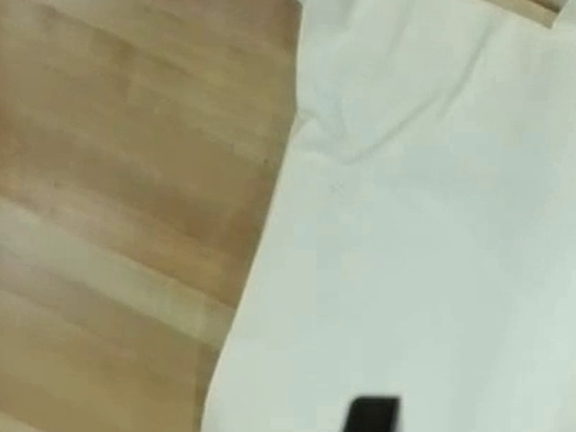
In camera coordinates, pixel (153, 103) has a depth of 498 mm.
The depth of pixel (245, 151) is 487 mm.
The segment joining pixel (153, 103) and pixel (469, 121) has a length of 154 mm.
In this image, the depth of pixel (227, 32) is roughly 472 mm.
